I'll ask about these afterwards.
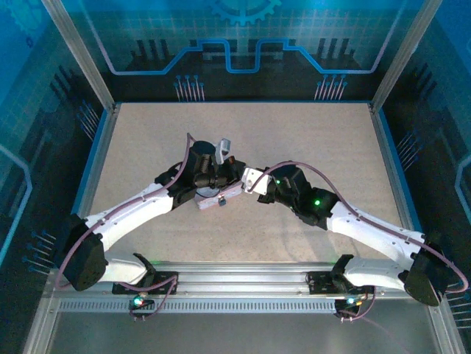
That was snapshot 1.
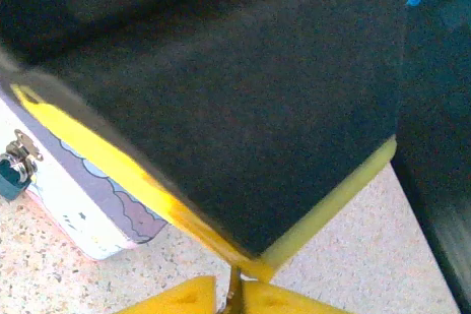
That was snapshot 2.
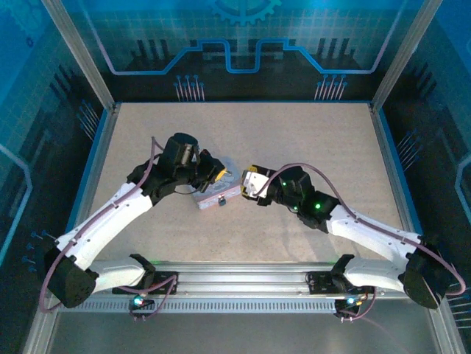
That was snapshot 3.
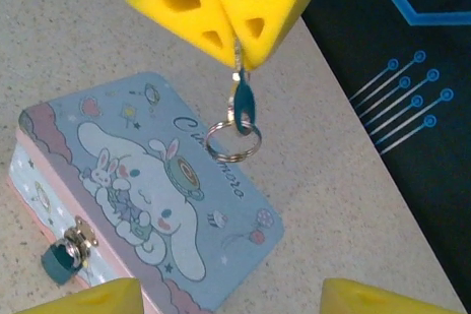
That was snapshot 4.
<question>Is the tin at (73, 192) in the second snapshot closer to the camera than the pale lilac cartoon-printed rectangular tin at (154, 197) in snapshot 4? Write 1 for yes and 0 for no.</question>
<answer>1</answer>
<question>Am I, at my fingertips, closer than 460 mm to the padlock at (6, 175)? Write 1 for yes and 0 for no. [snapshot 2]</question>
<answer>1</answer>
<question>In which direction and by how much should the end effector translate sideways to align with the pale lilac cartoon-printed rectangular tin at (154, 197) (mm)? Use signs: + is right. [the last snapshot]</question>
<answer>-50</answer>
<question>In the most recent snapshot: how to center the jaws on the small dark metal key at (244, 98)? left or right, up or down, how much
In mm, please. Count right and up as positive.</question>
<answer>(+3, +38)</answer>
